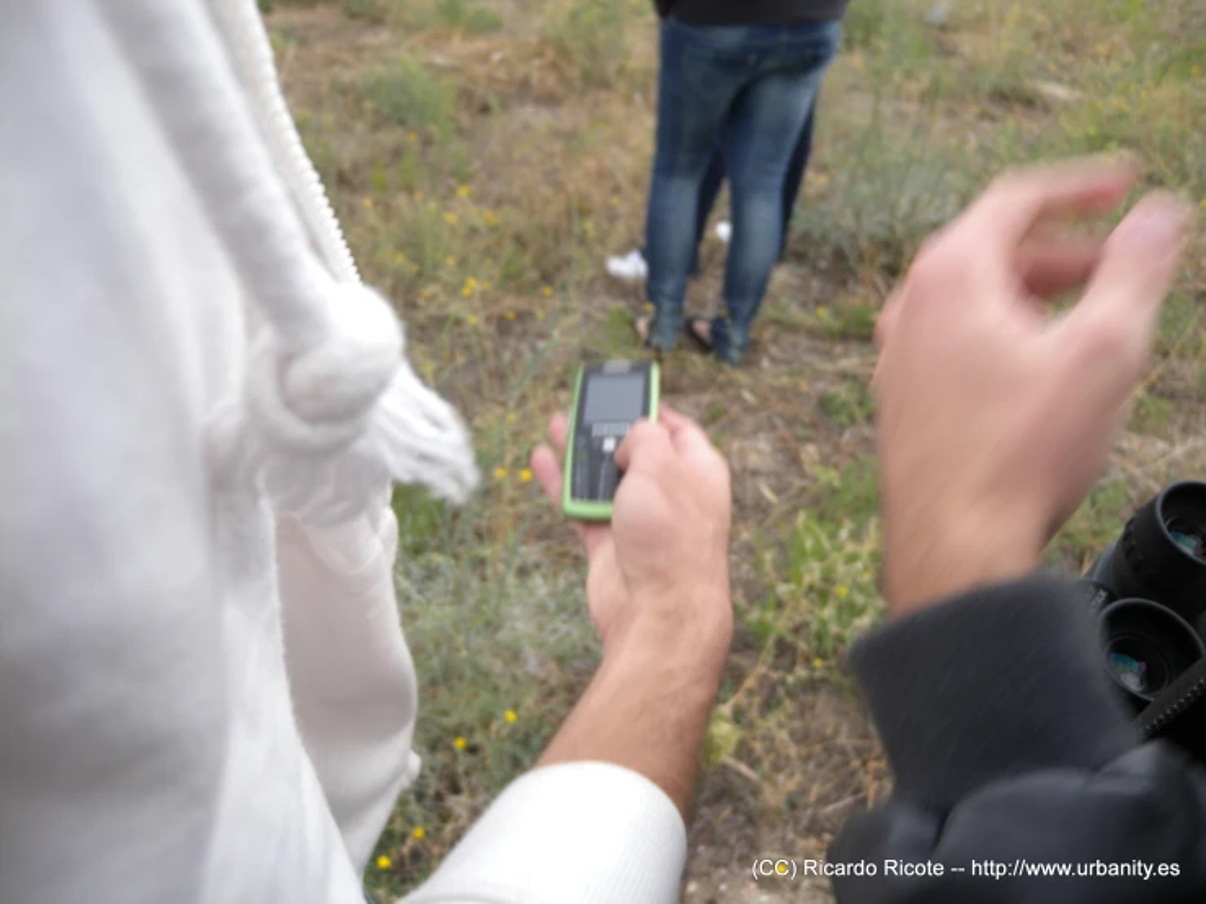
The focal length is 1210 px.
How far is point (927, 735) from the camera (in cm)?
105.1
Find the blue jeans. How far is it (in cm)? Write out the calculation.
Pixel: (754, 152)
Endpoints: (673, 345), (754, 28)
Size in pixels = sqrt((754 - 673)^2 + (345 - 28)^2) = 327 px
True size: about 82.0 cm
Distance = focal length * true size / size in pixels = 1210 * 82.0 / 327 = 303.4 cm
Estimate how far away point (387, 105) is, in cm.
423.6
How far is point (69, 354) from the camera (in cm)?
76.3
